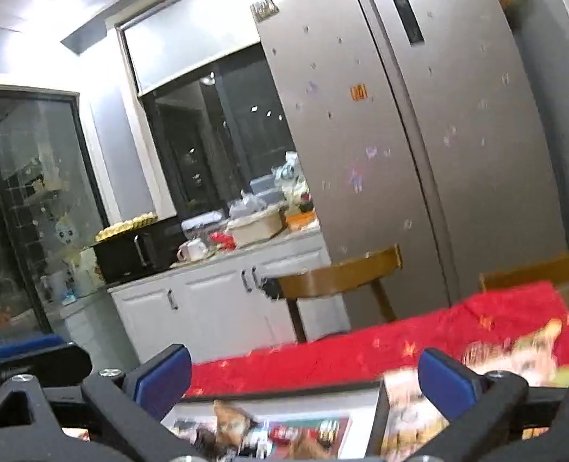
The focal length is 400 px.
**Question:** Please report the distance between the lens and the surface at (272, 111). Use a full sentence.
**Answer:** From where the picture was taken, the surface at (272, 111) is about 2.29 meters away.

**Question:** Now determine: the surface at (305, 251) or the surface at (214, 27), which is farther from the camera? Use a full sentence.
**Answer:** Of the surface at (305, 251) and the surface at (214, 27), the one with the larger depth is the surface at (214, 27).

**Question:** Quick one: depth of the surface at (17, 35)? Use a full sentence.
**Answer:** Along the camera's viewing axis, the surface at (17, 35) is 1.89 meters out.

